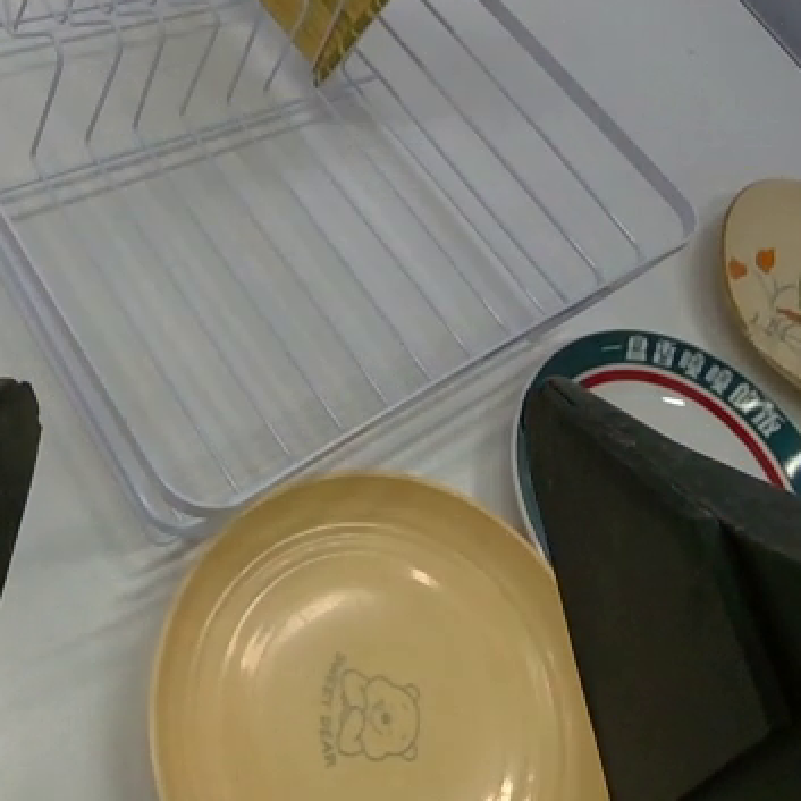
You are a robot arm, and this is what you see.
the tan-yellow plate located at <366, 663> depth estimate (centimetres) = 38.3
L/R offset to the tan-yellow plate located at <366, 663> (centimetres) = right by 2.8
